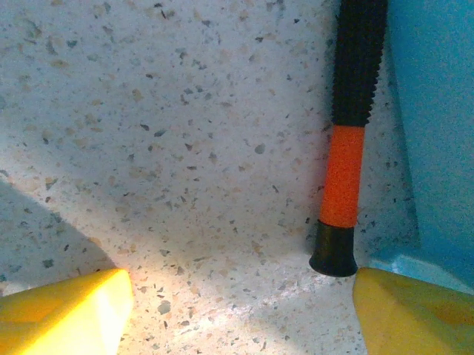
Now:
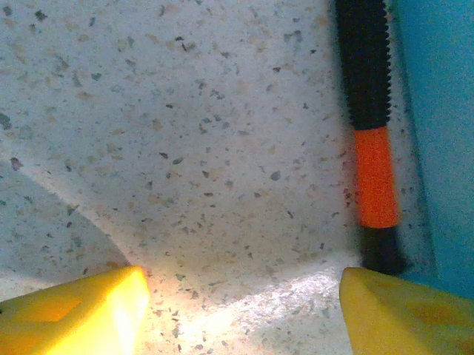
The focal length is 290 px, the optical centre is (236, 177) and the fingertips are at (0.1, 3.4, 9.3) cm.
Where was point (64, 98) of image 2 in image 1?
[38, 66]
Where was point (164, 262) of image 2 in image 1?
[147, 238]
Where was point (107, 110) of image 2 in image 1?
[85, 79]
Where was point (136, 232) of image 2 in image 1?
[118, 207]
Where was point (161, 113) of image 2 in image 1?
[141, 83]
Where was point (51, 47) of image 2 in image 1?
[22, 11]
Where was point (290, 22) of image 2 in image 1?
out of view
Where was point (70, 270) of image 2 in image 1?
[50, 246]
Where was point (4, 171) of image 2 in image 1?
out of view
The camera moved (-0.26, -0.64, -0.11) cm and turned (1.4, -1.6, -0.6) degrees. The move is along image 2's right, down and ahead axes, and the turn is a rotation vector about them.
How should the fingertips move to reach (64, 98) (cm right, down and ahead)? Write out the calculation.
Match in image 1: (38, 66)
Lens distortion: small
Corrected for the turn = (38, 66) rotated by (-1.4, 1.6, 0.6) degrees = (52, 74)
Shift in y = 74 − 98 = -24 px
Pixels from centre = 74 − 177 = -103 px
Depth = (focal length × move down − pixels from centre × move ahead) ÷ shift = (290 × (-0.64) − (-103) × (-0.11)) ÷ (-24) = (-185.6 − 11.33) ÷ (-24) = -196.93 ÷ (-24) = 8.2 cm
Right of the camera = (x − centre x) × depth ÷ focal length = (64 − 236) × 8.2 ÷ 290 = -4.9 cm
Down from the camera = (y − centre y) × depth ÷ focal length = (98 − 177) × 8.2 ÷ 290 = -2.2 cm
From the fingertips = (right, down, depth) − fingertips = (-4.9, -2.2, 8.2) − (0.1, 3.4, 9.3) = (-5.0, -5.6, -1.1) cm
Would the fingertips close on that exact spot? no
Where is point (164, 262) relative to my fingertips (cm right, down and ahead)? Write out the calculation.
Match in image 1: (147, 238)
Lens distortion: small
Corrected for the turn = (147, 238) rotated by (-1.4, 1.6, 0.6) degrees = (155, 244)
Shift in y = 244 − 262 = -18 px
Pixels from centre = 244 − 177 = 67 px
Depth = (focal length × move down − pixels from centre × move ahead) ÷ shift = (290 × (-0.64) − 67 × (-0.11)) ÷ (-18) = (-185.6 − (-7.37)) ÷ (-18) = -178.23 ÷ (-18) = 9.9 cm
Right of the camera = (x − centre x) × depth ÷ focal length = (164 − 236) × 9.9 ÷ 290 = -2.5 cm
Down from the camera = (y − centre y) × depth ÷ focal length = (262 − 177) × 9.9 ÷ 290 = 2.9 cm
From the fingertips = (right, down, depth) − fingertips = (-2.5, 2.9, 9.9) − (0.1, 3.4, 9.3) = (-2.6, -0.5, 0.6) cm
Would the fingertips close on that exact spot? maybe
